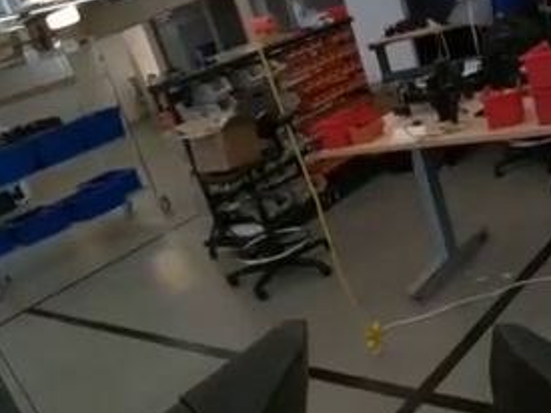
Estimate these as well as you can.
Measured from the camera, pixel (115, 251) is five hundred eighty-three centimetres away.
In camera coordinates, pixel (87, 97) has a depth of five hundred sixty centimetres.
As for pixel (413, 327) and pixel (133, 371), the farther away is pixel (133, 371).
The real-world distance between pixel (413, 327) and pixel (133, 371) is approximately one hundred fifty-one centimetres.
